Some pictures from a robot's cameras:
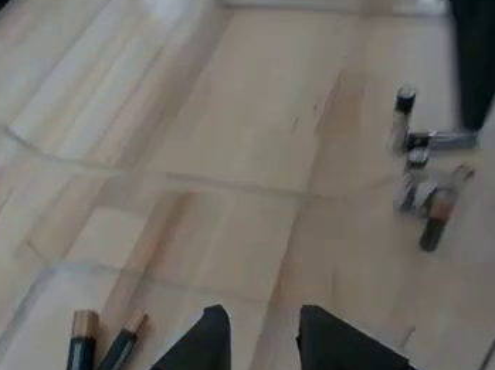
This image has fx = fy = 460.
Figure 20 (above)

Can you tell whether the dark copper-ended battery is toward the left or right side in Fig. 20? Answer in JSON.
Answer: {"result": "left"}
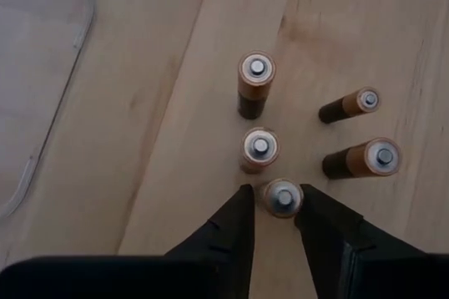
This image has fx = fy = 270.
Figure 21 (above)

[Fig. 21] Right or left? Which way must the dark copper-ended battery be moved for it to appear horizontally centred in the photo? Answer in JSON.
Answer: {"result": "left"}
